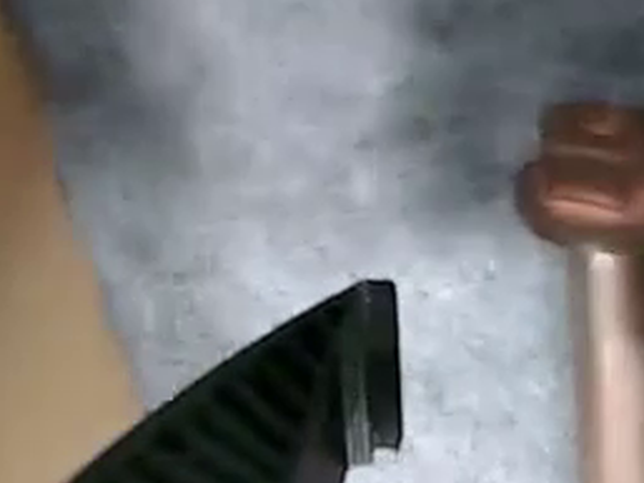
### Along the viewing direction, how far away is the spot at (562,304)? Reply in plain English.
The range from the camera to the spot at (562,304) is 14.3 centimeters.

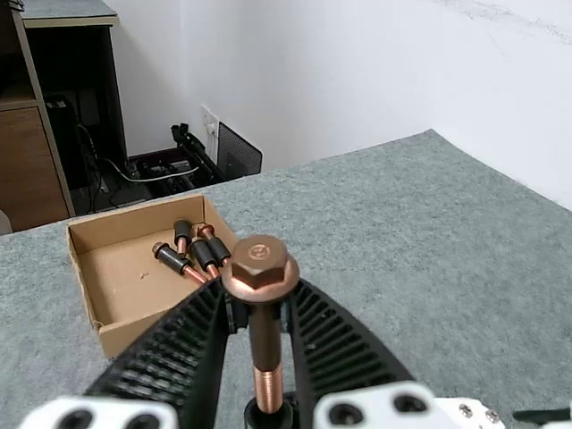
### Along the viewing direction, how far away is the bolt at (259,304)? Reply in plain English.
The range from the camera to the bolt at (259,304) is 11.8 centimeters.

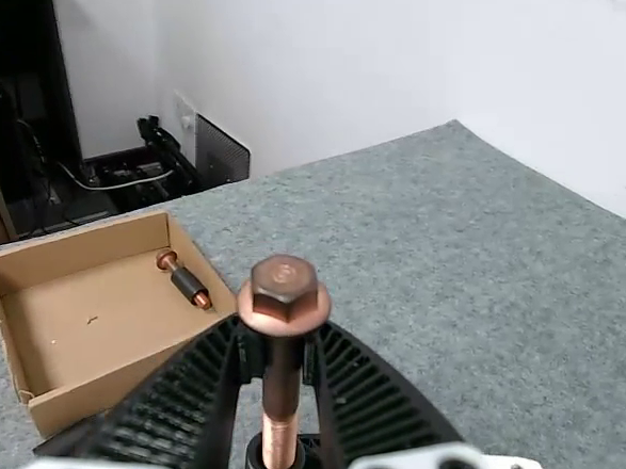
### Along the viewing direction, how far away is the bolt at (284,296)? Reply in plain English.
The range from the camera to the bolt at (284,296) is 11.3 centimeters.

